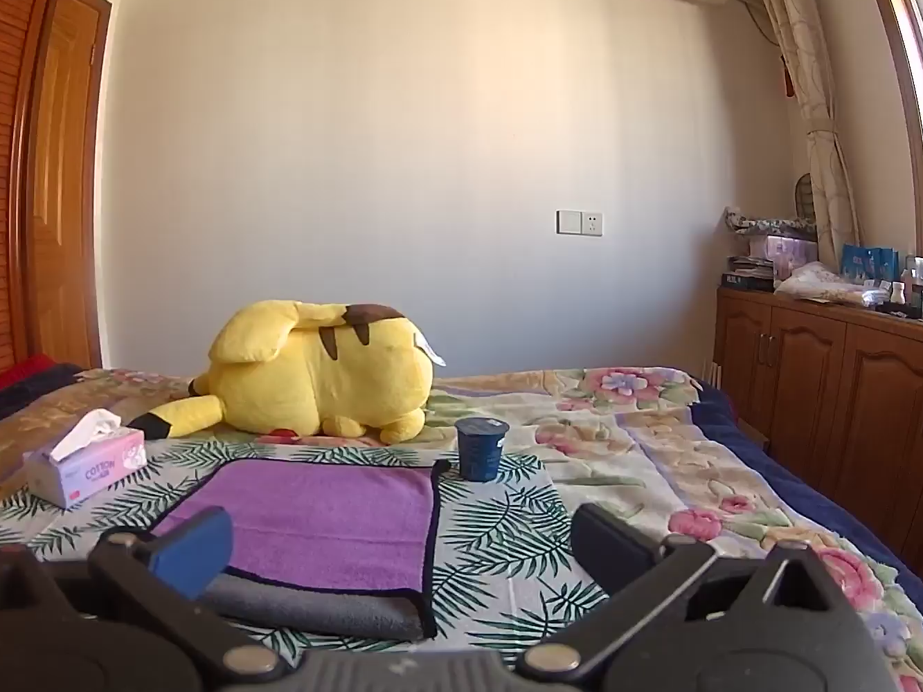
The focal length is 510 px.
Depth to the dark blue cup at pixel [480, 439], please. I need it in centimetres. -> ~60.8cm
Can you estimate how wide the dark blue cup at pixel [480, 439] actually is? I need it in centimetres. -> ~5.2cm
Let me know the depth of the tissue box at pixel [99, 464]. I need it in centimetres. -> ~54.5cm
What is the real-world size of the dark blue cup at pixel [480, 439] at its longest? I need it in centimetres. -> ~7.9cm
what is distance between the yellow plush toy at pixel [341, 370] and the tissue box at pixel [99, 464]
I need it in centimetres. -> ~40.8cm
